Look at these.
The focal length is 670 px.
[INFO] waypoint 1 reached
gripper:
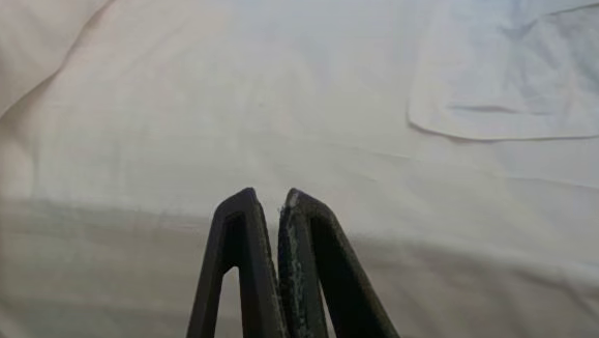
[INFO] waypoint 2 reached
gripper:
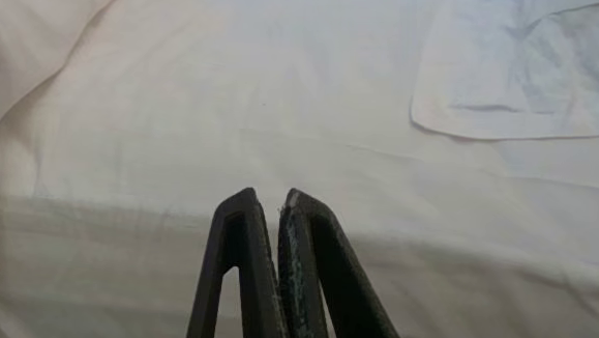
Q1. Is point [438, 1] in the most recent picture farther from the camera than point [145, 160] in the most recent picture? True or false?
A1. true

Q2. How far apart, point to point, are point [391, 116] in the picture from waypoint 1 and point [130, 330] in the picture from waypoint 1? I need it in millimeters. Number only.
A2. 201

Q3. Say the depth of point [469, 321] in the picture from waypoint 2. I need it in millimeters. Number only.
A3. 369

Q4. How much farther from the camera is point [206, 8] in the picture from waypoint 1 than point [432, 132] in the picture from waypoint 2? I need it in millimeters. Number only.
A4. 154

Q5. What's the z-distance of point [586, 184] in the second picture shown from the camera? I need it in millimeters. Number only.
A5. 386

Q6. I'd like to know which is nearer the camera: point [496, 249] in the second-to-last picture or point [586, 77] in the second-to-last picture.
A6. point [496, 249] in the second-to-last picture

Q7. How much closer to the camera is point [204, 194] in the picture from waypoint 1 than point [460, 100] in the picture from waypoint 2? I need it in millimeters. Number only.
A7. 57

